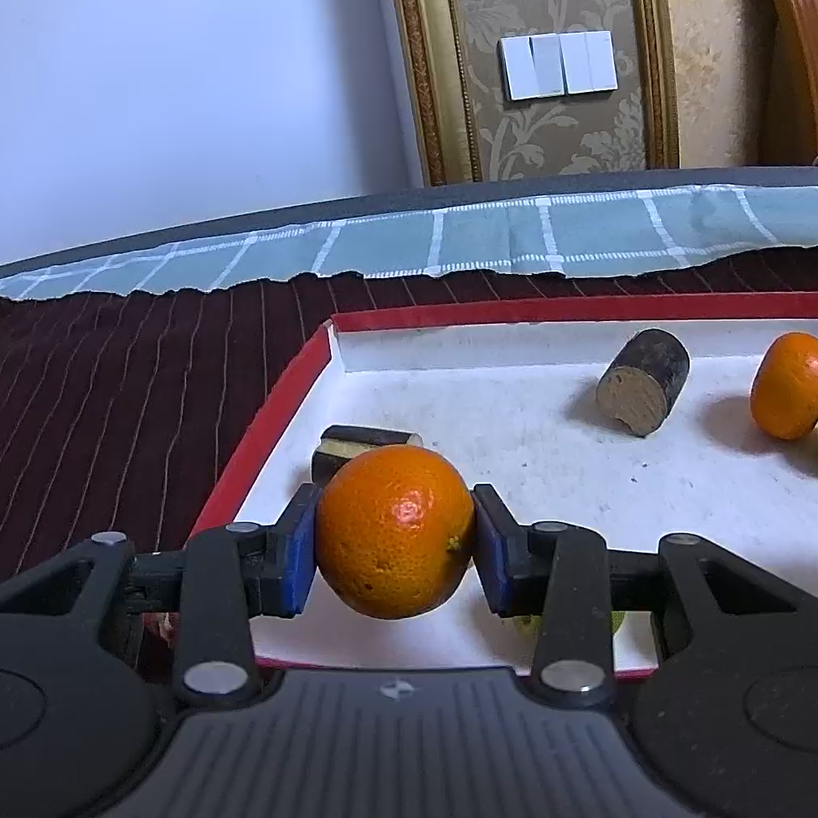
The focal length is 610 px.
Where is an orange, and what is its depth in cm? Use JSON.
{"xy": [394, 517], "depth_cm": 12.4}
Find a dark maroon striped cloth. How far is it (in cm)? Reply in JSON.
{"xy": [92, 411], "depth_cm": 33.7}
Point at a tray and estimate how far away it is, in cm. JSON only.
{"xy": [493, 385], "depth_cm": 29.2}
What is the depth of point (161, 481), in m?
0.273
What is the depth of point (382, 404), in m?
0.294
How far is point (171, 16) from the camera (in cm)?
73.1
